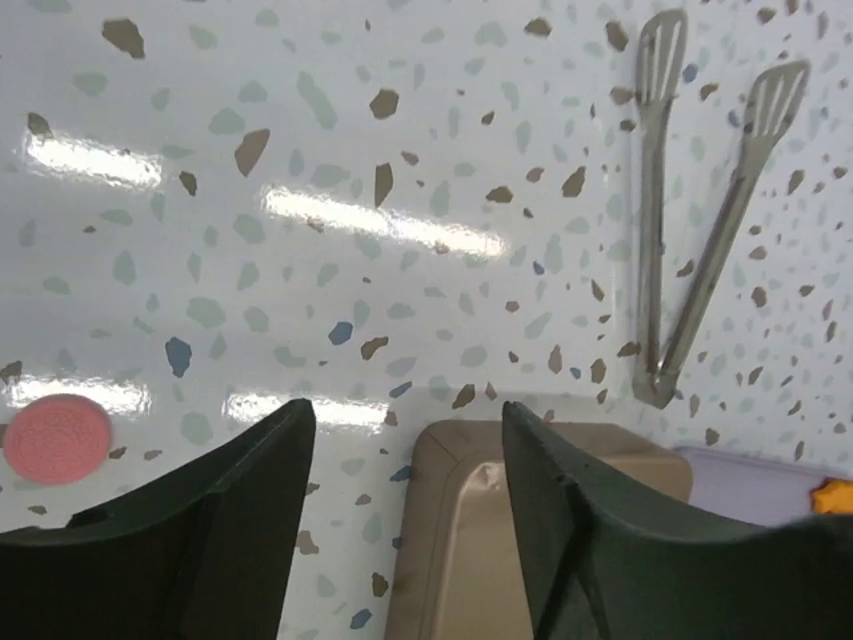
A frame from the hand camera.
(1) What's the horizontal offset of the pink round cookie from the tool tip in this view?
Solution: Left by 182mm
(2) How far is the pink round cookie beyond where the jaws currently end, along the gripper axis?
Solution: About 50mm
